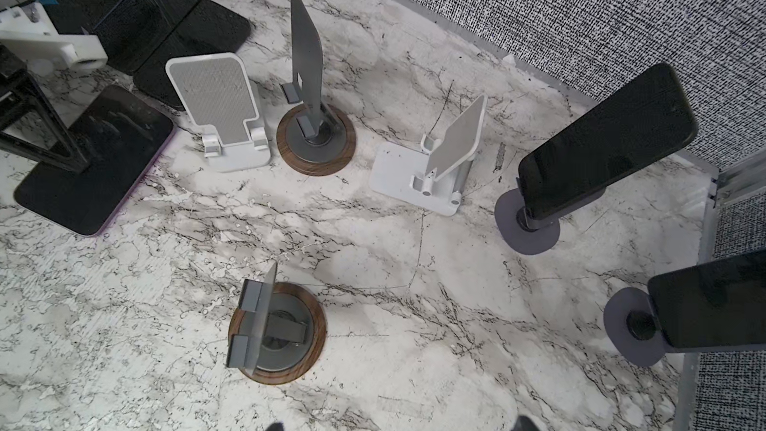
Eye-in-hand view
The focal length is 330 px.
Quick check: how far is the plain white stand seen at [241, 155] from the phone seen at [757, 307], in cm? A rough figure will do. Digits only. 50
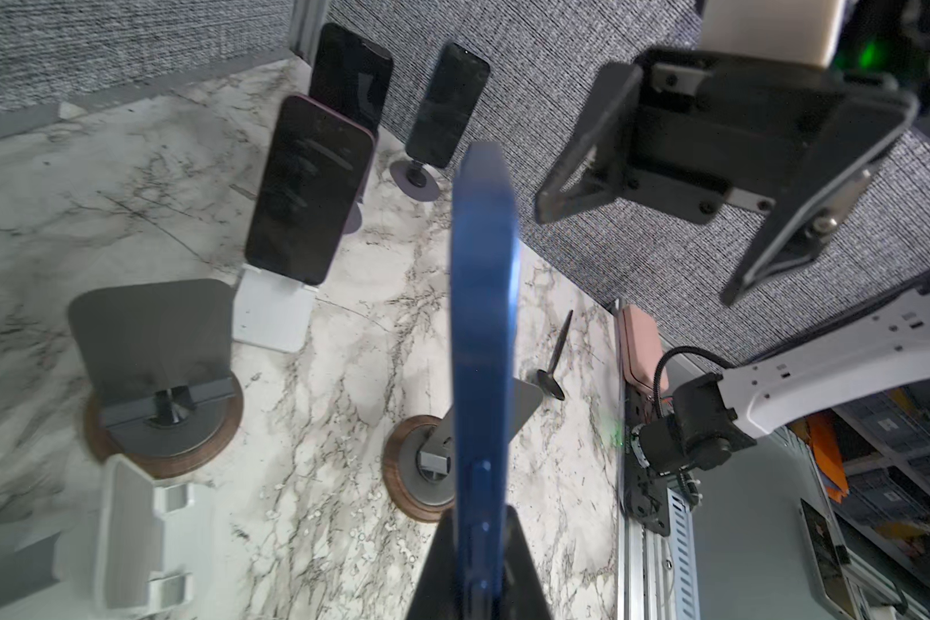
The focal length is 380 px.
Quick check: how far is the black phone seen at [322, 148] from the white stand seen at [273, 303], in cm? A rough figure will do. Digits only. 15
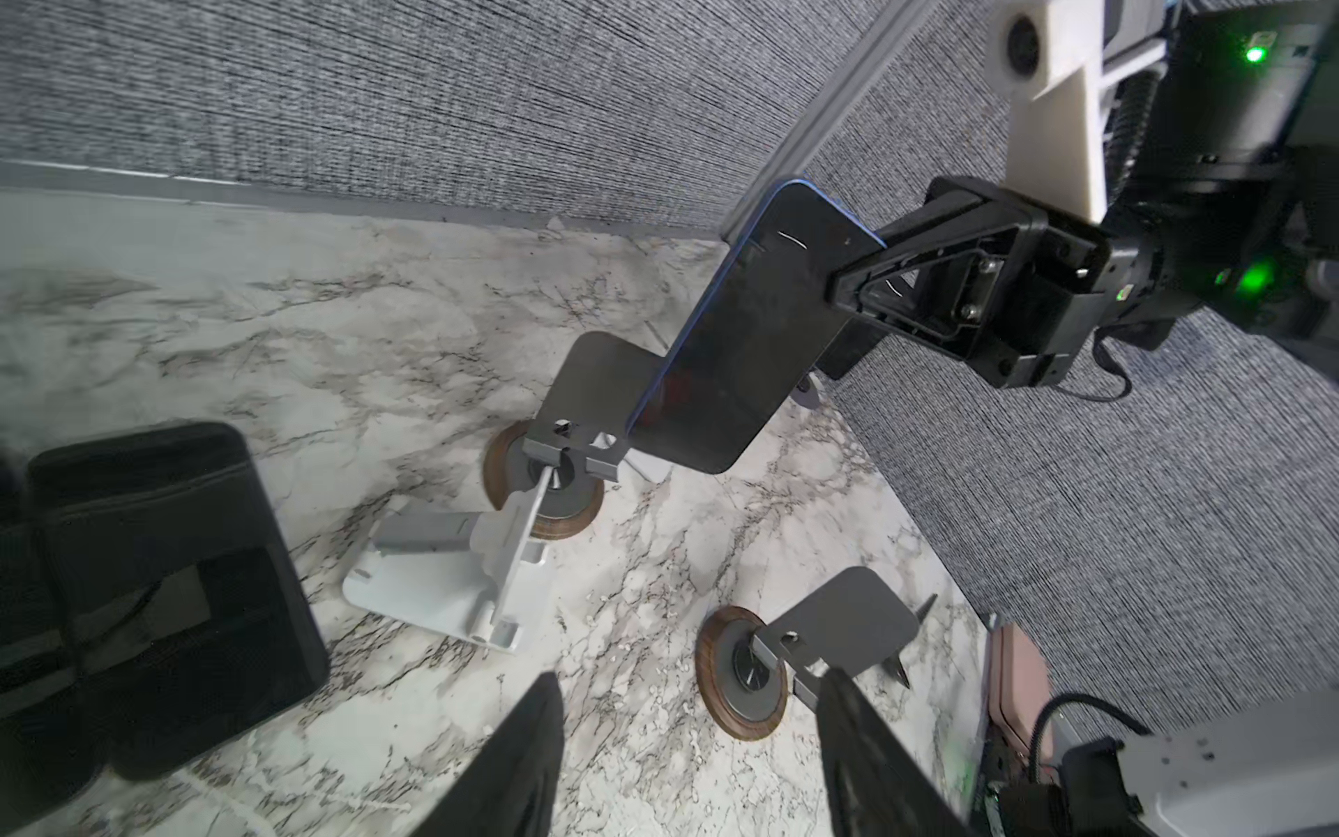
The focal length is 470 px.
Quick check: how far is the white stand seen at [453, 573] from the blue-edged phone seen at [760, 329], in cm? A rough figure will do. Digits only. 23
